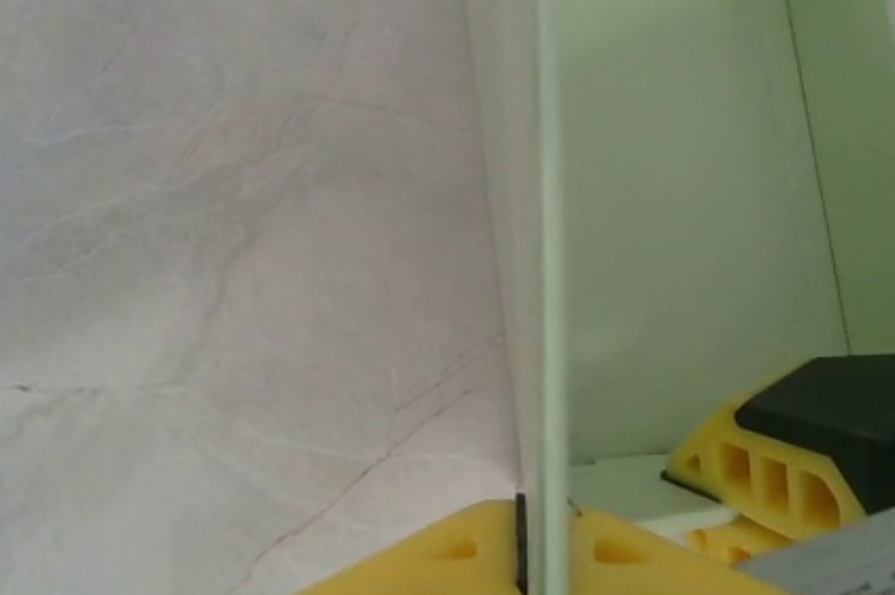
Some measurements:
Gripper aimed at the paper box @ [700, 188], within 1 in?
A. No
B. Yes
A.

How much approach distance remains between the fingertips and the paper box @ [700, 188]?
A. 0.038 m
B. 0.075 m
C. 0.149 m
C.

